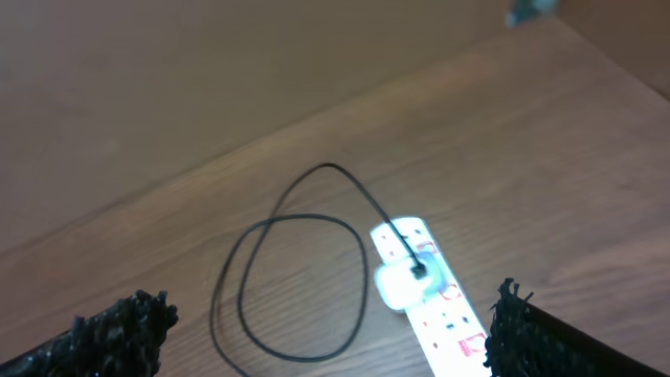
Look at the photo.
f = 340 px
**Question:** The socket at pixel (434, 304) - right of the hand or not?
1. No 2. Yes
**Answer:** 2

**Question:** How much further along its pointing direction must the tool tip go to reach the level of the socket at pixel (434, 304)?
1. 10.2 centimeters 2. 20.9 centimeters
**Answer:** 2

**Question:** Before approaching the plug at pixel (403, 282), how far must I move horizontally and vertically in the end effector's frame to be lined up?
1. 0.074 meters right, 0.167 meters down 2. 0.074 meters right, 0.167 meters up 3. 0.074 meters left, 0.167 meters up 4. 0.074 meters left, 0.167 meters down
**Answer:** 1

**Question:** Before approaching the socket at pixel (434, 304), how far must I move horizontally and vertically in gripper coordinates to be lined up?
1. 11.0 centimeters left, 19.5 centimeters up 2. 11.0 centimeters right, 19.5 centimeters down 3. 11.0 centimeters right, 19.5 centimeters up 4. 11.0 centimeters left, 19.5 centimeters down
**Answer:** 2

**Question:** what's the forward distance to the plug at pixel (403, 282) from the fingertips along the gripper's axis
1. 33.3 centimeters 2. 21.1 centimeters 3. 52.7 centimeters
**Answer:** 2

